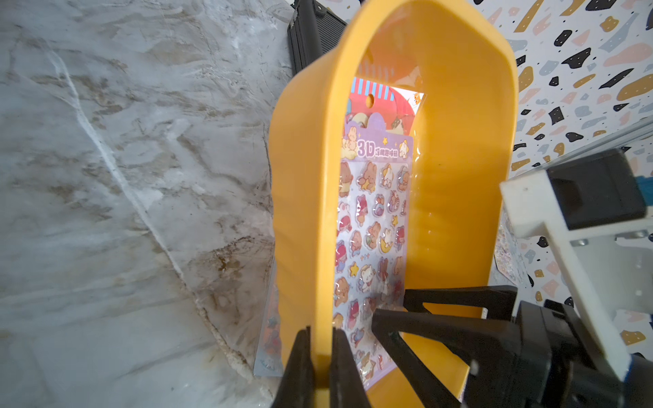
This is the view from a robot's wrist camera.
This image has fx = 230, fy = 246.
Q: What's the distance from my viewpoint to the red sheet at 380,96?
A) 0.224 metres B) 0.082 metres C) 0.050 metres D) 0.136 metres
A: D
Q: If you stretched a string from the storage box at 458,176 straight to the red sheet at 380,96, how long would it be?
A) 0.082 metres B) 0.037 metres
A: A
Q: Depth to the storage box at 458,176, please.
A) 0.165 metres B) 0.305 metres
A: A
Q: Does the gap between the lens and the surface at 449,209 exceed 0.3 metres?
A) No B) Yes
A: A
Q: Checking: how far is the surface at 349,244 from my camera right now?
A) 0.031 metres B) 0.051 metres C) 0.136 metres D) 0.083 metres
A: C
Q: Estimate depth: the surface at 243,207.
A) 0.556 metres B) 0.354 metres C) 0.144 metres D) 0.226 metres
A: D
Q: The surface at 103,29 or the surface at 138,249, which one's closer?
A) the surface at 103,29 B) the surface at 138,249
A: B
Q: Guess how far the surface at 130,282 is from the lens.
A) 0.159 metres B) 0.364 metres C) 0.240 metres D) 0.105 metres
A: A
